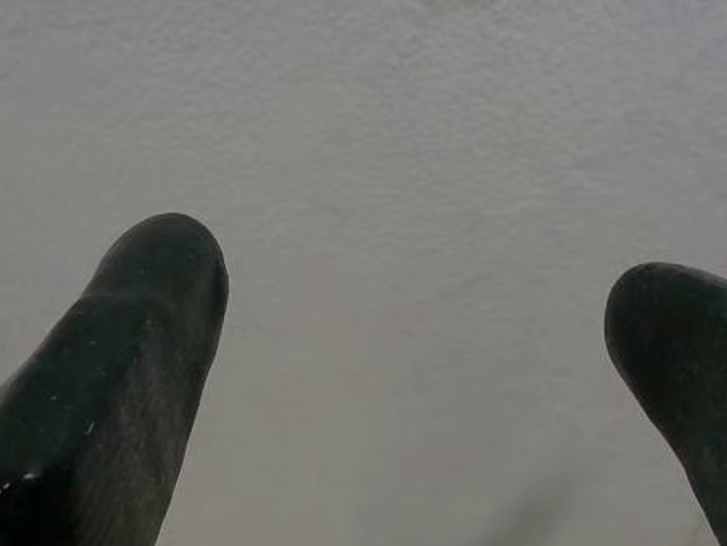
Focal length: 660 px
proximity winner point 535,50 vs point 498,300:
point 535,50
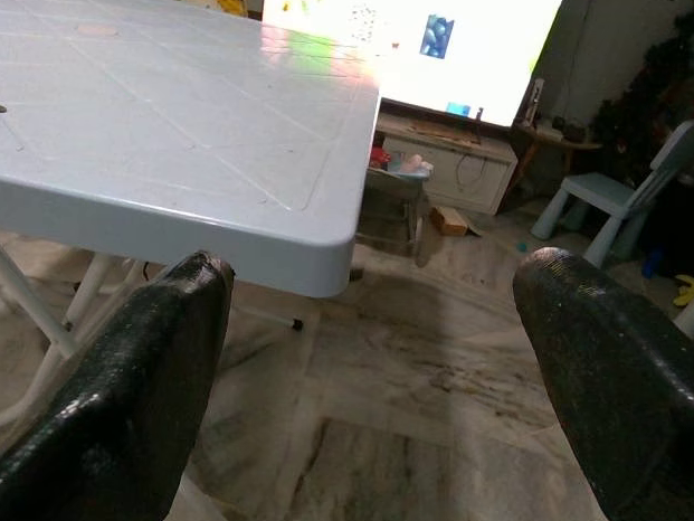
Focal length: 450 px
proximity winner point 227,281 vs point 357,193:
point 227,281
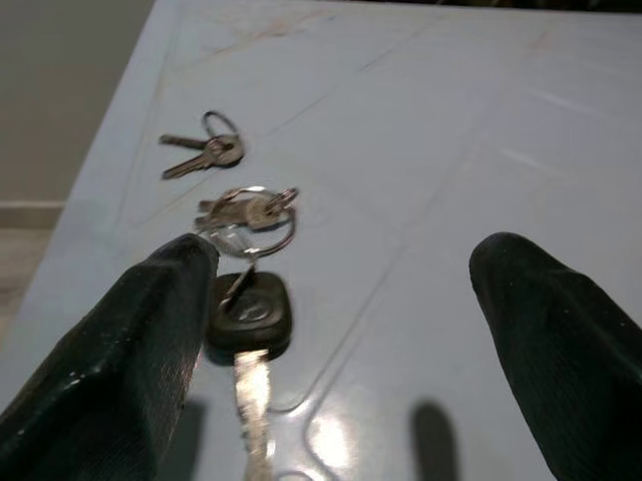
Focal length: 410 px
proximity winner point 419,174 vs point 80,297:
point 80,297
